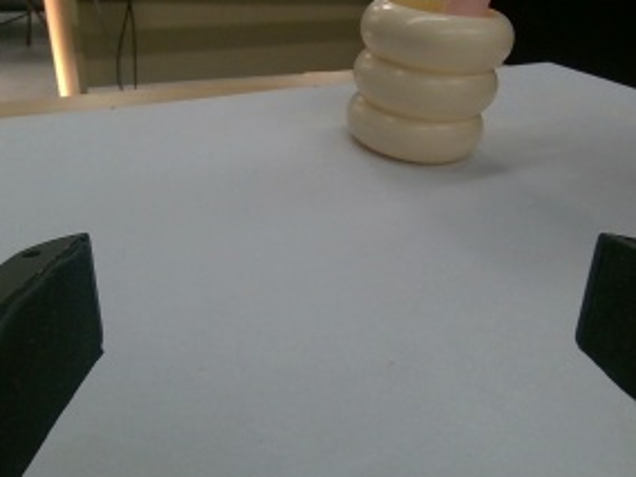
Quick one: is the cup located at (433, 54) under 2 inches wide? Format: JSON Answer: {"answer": false}
